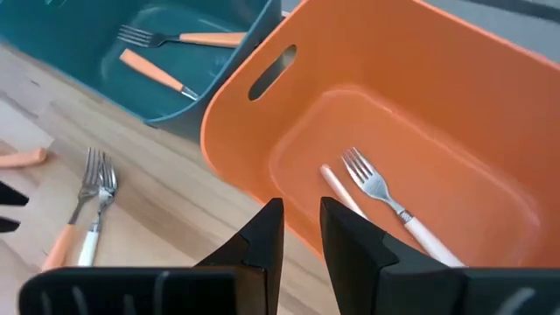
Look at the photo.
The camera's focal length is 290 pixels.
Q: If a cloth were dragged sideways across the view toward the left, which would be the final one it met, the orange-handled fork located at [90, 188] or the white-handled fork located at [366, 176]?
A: The orange-handled fork.
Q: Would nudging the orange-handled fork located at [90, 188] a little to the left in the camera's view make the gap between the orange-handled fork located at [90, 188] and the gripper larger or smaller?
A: Larger.
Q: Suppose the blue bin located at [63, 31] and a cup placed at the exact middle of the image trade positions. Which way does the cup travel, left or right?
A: Left.
